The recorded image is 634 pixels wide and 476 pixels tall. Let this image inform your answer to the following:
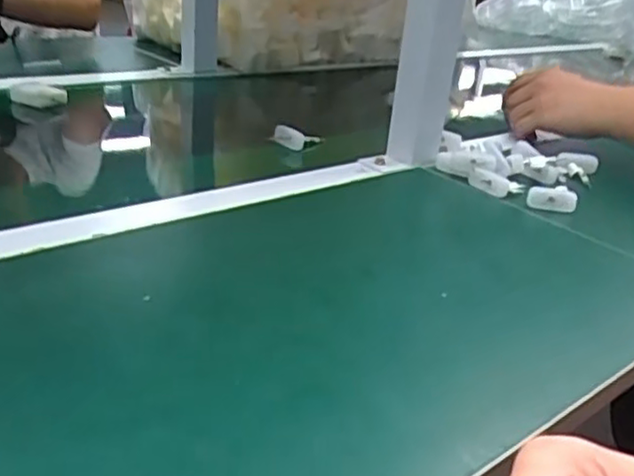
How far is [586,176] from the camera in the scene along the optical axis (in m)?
0.686

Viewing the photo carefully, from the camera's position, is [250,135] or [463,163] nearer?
[463,163]

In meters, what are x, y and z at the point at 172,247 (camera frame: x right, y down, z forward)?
(-0.100, 0.006, 0.459)

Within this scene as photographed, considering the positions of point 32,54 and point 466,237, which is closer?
point 466,237

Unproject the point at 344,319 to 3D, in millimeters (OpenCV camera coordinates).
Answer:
(17, 51, 414)

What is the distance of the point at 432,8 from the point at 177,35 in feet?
1.689

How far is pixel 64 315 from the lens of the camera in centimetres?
37.4

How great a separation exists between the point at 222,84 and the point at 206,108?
1.96 inches

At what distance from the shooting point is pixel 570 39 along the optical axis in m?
1.508

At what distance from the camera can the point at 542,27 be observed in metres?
1.554

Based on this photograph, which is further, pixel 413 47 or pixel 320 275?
pixel 413 47

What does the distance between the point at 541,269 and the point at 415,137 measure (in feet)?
1.038

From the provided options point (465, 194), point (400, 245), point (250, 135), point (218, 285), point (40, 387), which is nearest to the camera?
point (40, 387)

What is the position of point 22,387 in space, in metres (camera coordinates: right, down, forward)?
(-0.148, 0.075, 0.335)

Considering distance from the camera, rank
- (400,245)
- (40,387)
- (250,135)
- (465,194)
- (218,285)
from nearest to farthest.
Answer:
(40,387), (218,285), (400,245), (465,194), (250,135)

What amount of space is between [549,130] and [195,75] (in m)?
0.485

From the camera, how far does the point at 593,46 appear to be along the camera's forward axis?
4.859 feet

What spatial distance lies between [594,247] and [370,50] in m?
0.649

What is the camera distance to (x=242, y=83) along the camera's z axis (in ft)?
3.278

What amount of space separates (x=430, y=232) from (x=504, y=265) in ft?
0.217

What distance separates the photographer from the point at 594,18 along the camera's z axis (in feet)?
5.001

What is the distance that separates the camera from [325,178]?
2.075 ft

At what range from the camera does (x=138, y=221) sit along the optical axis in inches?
20.92
